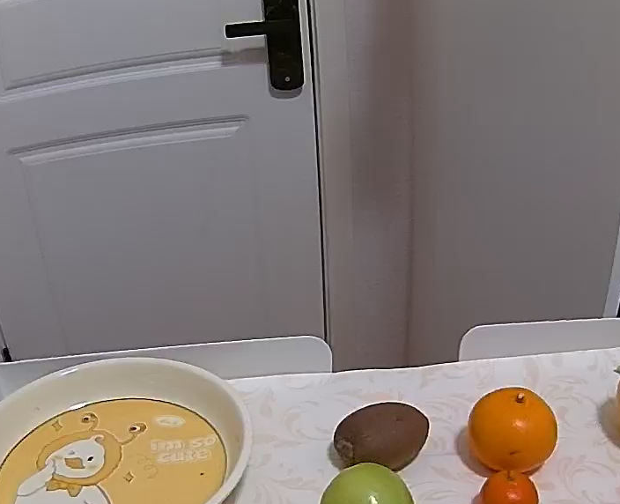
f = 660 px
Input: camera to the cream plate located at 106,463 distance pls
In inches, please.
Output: 16.5 in.
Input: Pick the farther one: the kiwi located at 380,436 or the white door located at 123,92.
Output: The white door.
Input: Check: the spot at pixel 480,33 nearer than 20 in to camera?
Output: No.
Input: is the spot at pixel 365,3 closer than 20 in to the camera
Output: No.
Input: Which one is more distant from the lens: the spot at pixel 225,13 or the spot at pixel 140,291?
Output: The spot at pixel 140,291.
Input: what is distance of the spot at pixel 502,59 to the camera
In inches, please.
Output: 32.3 in.
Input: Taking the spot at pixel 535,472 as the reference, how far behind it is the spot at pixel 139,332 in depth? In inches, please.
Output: 42.0 in.
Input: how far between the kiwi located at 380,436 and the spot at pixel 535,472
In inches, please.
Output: 4.5 in.
